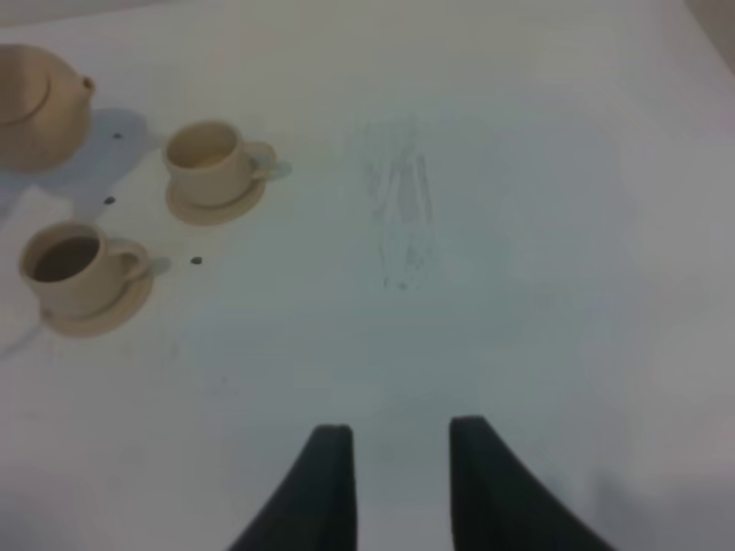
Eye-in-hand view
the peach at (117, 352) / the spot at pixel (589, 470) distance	no peach in view
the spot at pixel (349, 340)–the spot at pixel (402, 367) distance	3.5 cm
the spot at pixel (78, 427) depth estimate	37.3 cm
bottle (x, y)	bottle not found
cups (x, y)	(208, 161)
